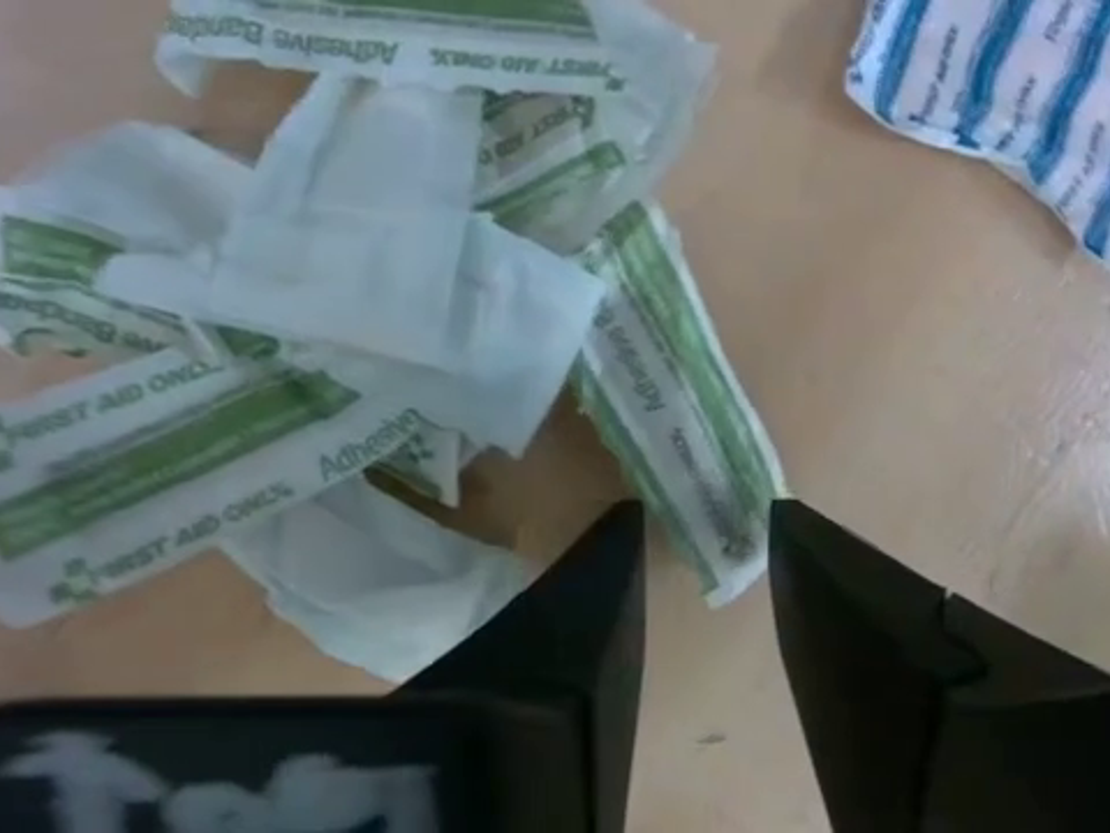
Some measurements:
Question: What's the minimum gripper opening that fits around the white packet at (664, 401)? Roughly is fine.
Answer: 0.02 m

